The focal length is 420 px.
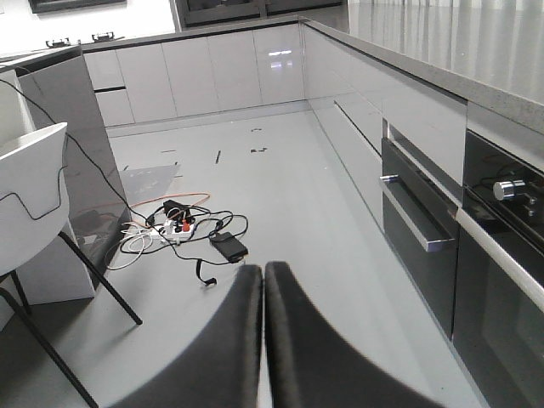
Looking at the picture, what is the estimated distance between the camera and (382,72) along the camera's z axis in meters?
1.34

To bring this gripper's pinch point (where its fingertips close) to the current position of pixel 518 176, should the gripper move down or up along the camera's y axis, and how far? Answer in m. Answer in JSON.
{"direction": "up", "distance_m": 0.046}

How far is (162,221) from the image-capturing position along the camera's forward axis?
2190 millimetres

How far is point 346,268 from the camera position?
1646mm

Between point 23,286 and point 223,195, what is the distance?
108.6 centimetres

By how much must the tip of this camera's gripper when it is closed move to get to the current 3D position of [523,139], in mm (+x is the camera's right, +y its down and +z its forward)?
(398, -101, 526)

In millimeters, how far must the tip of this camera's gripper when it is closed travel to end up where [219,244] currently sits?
1815

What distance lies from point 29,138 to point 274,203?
1.24m

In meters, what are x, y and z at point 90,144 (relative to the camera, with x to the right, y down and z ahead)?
(-0.757, -0.182, 1.868)

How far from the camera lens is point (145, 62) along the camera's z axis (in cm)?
360.2

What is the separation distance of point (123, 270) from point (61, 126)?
850mm

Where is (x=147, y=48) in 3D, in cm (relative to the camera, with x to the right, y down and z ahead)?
(-96.1, -115.4, 355.1)

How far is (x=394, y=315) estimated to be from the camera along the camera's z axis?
138.2cm

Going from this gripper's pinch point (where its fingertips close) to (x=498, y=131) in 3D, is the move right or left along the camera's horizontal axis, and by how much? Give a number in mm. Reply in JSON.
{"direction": "right", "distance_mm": 398}

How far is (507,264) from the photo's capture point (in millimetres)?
717

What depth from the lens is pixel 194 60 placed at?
360.2cm

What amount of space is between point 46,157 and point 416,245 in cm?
108.1

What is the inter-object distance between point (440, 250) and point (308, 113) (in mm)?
2768

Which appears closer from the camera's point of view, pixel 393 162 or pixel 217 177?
pixel 393 162

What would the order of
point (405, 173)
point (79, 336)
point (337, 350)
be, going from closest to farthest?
point (337, 350) < point (405, 173) < point (79, 336)

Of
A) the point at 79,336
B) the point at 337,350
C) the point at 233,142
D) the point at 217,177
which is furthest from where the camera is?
the point at 233,142

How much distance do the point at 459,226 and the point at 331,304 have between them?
0.65 meters

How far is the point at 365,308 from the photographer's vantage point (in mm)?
1435

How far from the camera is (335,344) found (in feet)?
0.25

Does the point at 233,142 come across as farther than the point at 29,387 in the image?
Yes

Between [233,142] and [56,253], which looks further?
[233,142]

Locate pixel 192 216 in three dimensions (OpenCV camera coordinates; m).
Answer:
(-0.358, 0.156, 2.166)
